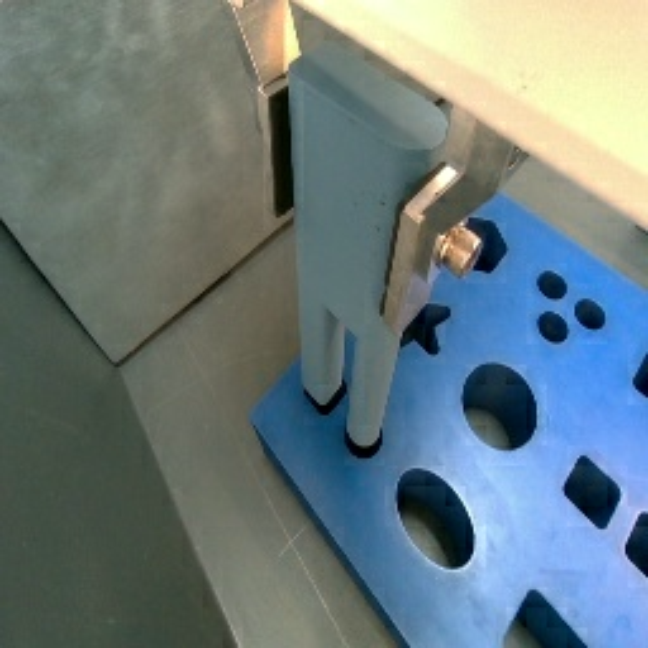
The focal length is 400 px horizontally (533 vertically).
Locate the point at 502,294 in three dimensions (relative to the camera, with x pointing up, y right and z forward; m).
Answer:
(0.016, 0.126, 0.268)

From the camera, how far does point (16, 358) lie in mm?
226

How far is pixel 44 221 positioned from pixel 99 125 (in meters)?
0.07

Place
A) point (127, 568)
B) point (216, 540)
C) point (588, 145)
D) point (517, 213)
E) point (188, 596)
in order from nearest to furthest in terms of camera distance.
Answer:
point (588, 145) → point (127, 568) → point (188, 596) → point (216, 540) → point (517, 213)

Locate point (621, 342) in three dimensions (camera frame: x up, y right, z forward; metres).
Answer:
(-0.008, 0.190, 0.245)

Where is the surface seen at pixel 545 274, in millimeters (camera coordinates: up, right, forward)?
(27, 160, 275)

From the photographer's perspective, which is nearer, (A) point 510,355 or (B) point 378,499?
(B) point 378,499

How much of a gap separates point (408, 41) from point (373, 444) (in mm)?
179

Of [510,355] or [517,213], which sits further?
[517,213]

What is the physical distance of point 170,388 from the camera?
320 mm

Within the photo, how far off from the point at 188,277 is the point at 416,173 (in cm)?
27.7

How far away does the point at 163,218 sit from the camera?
0.33 meters

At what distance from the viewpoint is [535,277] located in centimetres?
27.2

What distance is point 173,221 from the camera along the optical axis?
0.34 meters

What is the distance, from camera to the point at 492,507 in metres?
0.21

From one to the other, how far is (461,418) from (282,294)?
175 mm

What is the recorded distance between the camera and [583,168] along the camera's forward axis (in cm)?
6.1

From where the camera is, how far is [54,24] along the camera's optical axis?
0.29m

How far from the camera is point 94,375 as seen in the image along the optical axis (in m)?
0.29

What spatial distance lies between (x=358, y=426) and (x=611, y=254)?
10.87 inches

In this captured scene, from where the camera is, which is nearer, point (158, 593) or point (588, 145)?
point (588, 145)

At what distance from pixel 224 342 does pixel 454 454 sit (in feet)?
0.64

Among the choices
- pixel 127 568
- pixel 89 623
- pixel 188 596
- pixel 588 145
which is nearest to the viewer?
pixel 588 145
